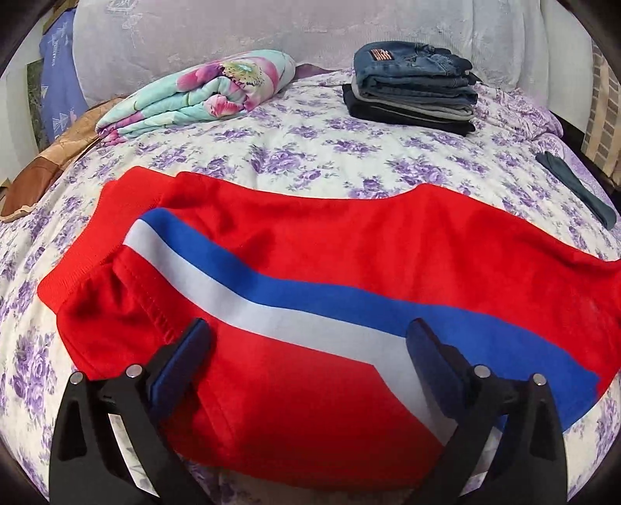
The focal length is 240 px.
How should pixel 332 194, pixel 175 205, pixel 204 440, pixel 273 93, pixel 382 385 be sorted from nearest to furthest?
pixel 204 440
pixel 382 385
pixel 175 205
pixel 332 194
pixel 273 93

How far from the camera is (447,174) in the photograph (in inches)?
8.67

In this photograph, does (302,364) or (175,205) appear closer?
(302,364)

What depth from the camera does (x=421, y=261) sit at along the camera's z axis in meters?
0.131

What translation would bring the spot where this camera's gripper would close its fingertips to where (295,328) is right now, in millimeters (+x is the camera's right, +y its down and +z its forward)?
(-6, 0, -22)

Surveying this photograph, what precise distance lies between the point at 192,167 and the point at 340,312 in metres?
0.204

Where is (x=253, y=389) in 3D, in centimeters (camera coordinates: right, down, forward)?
(-2.2, 5.5, 8.5)

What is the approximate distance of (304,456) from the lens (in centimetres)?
6.7

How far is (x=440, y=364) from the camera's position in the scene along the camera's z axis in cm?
7.2

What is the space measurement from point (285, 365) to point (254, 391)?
0.69 inches

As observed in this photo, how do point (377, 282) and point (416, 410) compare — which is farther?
point (377, 282)

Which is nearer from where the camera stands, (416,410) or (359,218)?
(416,410)

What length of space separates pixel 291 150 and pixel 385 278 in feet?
0.633

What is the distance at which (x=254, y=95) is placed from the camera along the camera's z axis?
337 millimetres

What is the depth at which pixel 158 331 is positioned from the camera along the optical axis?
3.42 inches

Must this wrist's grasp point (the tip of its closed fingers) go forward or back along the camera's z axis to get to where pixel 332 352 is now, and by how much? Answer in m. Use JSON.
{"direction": "back", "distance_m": 0.030}

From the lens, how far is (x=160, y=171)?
221 millimetres

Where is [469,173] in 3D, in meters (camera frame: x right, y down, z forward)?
(0.190, -0.096, 0.224)

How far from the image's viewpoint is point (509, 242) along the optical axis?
12.8 centimetres

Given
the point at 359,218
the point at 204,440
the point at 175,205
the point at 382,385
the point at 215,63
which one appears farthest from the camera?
the point at 215,63

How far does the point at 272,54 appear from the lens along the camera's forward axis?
46.8cm

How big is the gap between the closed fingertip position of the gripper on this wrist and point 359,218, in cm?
7.2

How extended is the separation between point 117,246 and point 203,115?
0.359m

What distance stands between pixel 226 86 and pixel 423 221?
1.256 ft

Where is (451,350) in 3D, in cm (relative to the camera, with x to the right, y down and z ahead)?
(5.6, 3.7, 7.5)

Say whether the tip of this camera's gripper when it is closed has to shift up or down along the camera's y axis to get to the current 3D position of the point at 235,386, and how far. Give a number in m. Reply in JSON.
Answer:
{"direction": "down", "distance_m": 0.020}

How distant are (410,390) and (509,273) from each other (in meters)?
0.107
